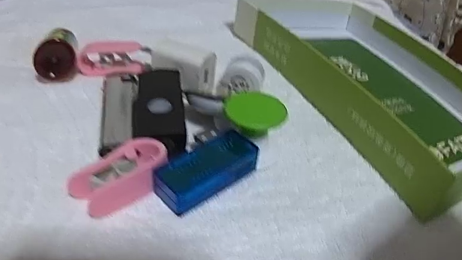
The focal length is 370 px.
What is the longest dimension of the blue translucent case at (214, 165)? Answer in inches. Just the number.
2.1
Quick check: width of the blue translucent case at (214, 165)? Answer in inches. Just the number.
1.0
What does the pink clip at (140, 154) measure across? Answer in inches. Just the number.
1.0
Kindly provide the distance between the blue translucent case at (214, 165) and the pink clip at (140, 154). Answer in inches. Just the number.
1.4
